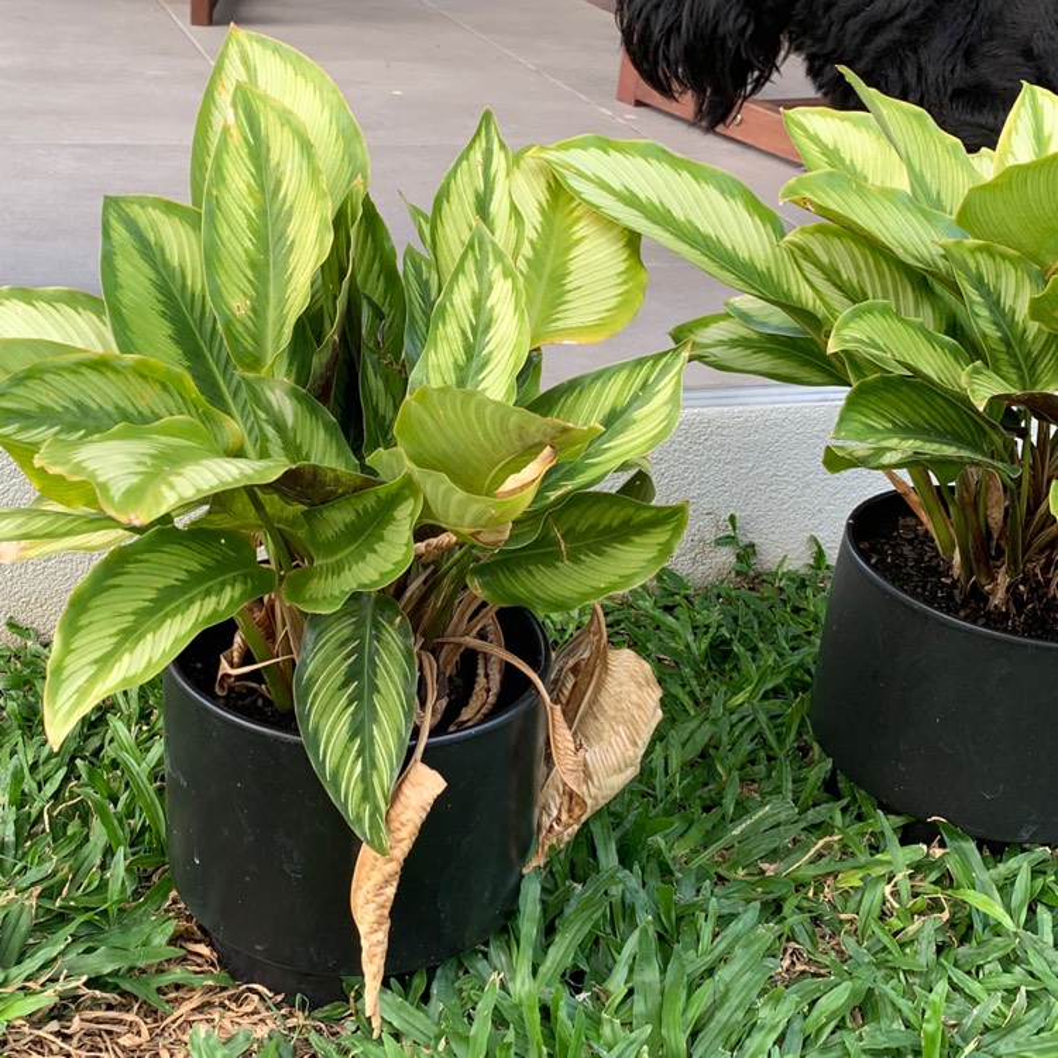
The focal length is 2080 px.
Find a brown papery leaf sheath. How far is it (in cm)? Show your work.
Location: (387, 879)
Edge pixels: (375, 1037), (418, 761)
Apparent size = √((418 − 375)² + (1037 − 761)²) = 279 px
Physical size ≈ 21.2 cm
Depth = focal length × physical size ÷ apparent size = 2080 × 21.2 ÷ 279 = 158.1 cm
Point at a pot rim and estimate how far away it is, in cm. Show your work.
Location: (433, 739)
Edge pixels: (185, 691), (546, 680)
Apparent size = √((546 − 185)² + (691 − 680)²) = 361 px
Physical size ≈ 28.9 cm
Depth = focal length × physical size ÷ apparent size = 2080 × 28.9 ÷ 361 = 166.5 cm
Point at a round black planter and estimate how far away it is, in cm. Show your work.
Location: (311, 851)
Edge pixels: (169, 856), (533, 809)
Apparent size = √((533 − 169)² + (856 − 809)²) = 367 px
Physical size ≈ 30.0 cm
Depth = focal length × physical size ÷ apparent size = 2080 × 30.0 ÷ 367 = 170.0 cm
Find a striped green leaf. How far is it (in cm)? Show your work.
Location: (261, 226)
Edge pixels: (258, 373), (267, 96)
Apparent size = √((267 − 258)² + (373 − 96)²) = 277 px
Physical size ≈ 20.8 cm
Depth = focal length × physical size ÷ apparent size = 2080 × 20.8 ÷ 277 = 156.2 cm
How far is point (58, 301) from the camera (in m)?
1.62
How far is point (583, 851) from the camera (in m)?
1.95
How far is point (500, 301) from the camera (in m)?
1.57
